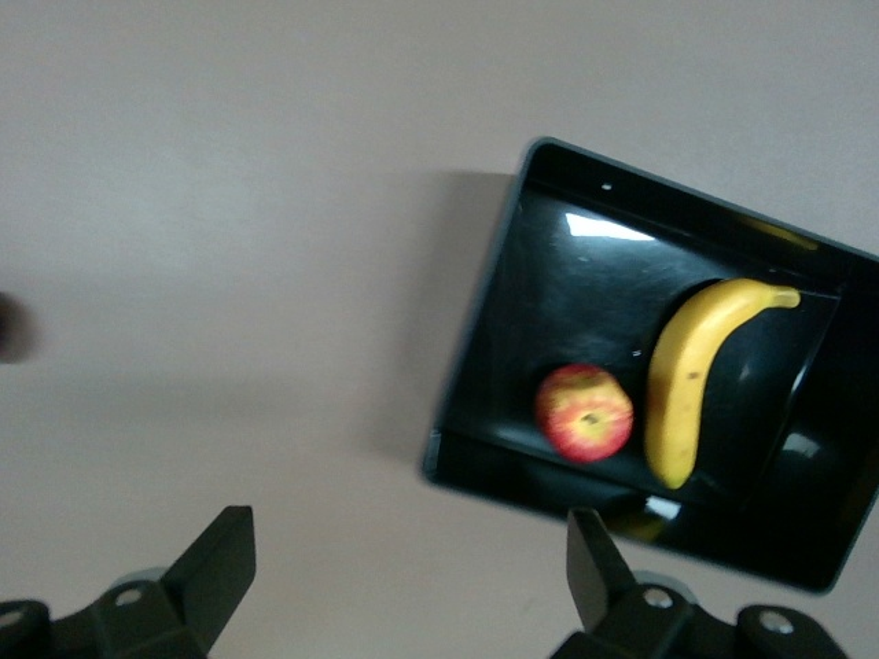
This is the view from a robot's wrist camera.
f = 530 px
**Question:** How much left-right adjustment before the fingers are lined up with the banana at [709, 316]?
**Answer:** 21.7 centimeters to the right, approximately.

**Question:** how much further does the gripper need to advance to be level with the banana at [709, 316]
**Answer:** 25.5 centimeters more.

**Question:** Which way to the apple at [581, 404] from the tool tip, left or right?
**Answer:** Should be right.

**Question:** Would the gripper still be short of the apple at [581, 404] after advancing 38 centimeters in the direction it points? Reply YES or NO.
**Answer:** NO.

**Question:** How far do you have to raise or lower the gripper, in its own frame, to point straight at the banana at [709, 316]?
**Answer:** It's 5.5 centimeters up in the gripper's frame.

